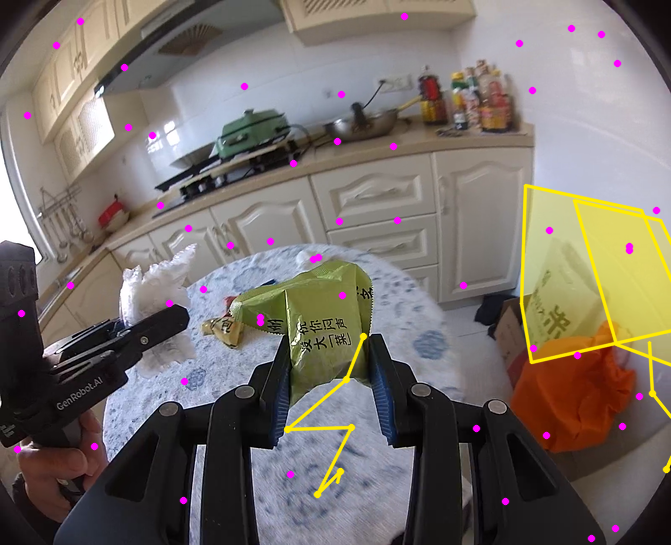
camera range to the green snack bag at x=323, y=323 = 11 centimeters
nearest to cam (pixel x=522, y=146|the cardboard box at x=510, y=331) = pixel x=522, y=146
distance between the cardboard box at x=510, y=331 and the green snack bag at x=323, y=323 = 98 centimeters
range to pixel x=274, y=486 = 18 centimeters
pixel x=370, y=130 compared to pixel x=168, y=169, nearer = pixel x=370, y=130
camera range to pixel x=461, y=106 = 72 centimeters
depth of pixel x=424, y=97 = 88 centimeters
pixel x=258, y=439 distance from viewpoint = 6 centimeters
